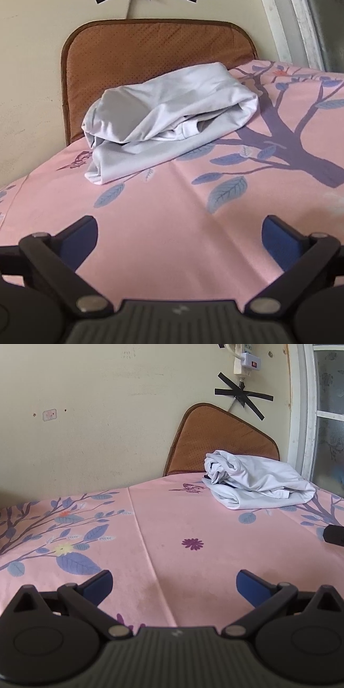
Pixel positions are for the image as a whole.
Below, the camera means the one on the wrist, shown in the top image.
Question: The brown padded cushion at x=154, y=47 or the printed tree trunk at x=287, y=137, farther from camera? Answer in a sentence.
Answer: The brown padded cushion is the more distant one.

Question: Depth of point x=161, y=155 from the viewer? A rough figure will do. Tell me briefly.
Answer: Looks like 323 mm.

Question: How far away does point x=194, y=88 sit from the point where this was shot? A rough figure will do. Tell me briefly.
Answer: About 393 mm from the camera.

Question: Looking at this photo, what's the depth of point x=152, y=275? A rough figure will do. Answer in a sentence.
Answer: The depth is 185 mm.

